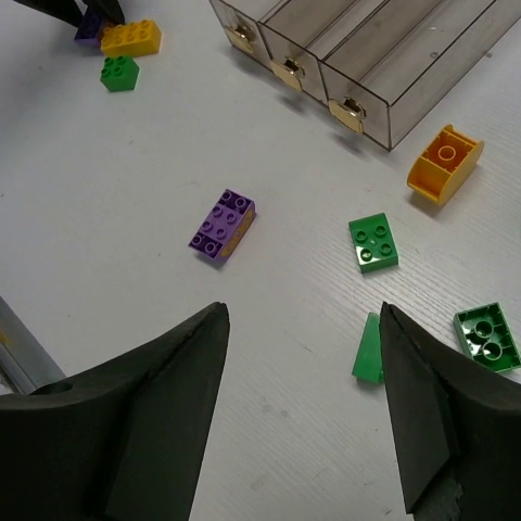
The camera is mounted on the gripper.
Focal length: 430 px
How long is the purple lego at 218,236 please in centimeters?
6.1
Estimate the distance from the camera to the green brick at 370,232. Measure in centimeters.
34.5
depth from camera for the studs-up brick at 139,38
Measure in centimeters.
48.1
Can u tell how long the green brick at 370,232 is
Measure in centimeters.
4.4
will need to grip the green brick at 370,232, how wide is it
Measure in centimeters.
3.0
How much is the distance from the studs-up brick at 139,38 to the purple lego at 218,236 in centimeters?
28.7
